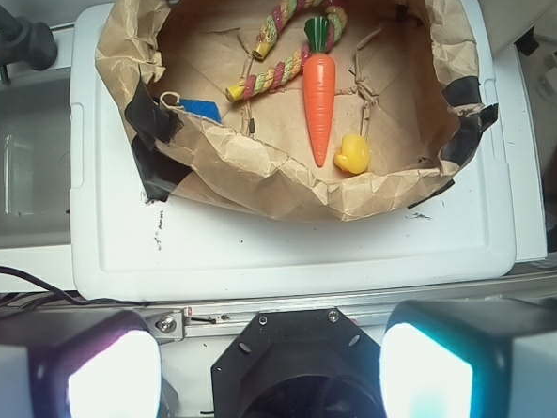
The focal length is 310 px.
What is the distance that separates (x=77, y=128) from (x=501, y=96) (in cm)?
40.7

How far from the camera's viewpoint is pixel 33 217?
269 millimetres

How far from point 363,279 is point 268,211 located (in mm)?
131

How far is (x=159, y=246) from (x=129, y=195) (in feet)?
0.177

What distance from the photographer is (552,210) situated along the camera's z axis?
29.0cm

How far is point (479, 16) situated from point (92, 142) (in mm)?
390

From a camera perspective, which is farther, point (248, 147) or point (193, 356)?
point (193, 356)

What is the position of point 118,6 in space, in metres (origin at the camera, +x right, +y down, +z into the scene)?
(-0.109, -0.140, 0.199)

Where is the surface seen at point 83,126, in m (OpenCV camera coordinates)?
(-0.183, -0.078, 0.275)

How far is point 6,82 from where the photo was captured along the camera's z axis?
279 millimetres

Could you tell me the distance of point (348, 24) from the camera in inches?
11.42

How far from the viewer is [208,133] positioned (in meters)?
0.165

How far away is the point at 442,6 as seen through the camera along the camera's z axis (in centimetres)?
19.3

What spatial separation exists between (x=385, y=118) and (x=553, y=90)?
0.622ft

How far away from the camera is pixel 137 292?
0.263 metres

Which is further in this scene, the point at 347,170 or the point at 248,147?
the point at 347,170

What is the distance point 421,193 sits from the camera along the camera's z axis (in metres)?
0.182

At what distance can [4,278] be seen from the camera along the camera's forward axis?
262 mm

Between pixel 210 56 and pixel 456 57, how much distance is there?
0.204 metres

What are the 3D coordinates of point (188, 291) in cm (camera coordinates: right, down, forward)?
(-7.9, 7.3, 26.6)

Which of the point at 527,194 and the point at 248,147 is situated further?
the point at 527,194
